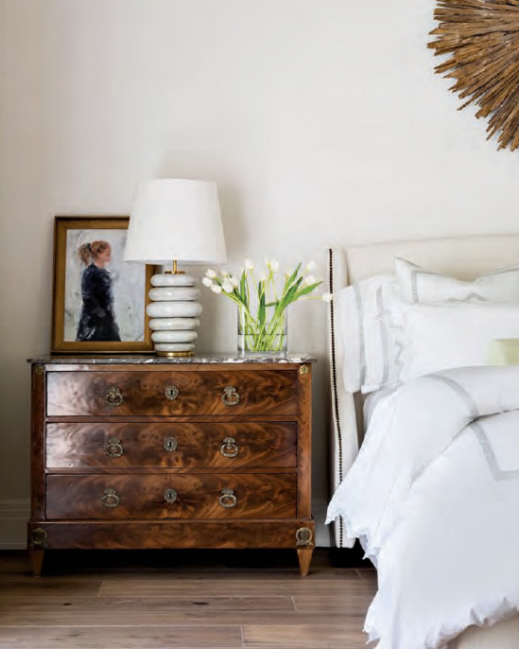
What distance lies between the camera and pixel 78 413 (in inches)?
129

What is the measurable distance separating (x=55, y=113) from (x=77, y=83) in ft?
0.46

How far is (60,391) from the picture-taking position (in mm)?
3269

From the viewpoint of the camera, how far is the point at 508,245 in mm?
3668

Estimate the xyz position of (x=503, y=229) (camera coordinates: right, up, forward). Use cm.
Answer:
(93, 36, 378)

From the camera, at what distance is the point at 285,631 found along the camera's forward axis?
2.73 m

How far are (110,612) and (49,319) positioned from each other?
1.24m

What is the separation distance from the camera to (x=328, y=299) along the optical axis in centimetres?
353

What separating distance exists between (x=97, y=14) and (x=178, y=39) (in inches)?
12.5

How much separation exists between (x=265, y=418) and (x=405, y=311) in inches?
23.1

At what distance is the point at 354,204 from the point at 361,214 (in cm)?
5

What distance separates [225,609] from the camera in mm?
2926

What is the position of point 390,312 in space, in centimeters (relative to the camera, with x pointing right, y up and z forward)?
(46, 4, 346)

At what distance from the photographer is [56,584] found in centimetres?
320

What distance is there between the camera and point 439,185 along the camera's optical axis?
12.4ft

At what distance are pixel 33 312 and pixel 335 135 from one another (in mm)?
1325

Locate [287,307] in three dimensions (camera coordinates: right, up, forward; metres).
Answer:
(0.11, 0.06, 3.77)

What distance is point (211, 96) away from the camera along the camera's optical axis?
147 inches
